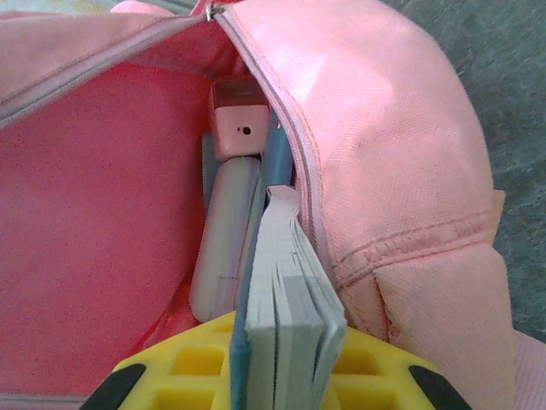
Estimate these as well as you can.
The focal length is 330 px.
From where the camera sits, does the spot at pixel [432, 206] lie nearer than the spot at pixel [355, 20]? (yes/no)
yes

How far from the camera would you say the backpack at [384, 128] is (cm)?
10.2

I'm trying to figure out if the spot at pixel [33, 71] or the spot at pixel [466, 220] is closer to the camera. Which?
spot at pixel [466, 220]

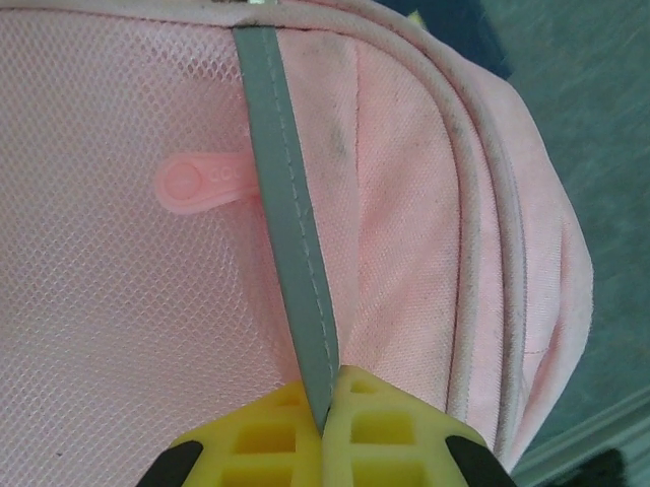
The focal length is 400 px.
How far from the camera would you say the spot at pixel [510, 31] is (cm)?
43.1

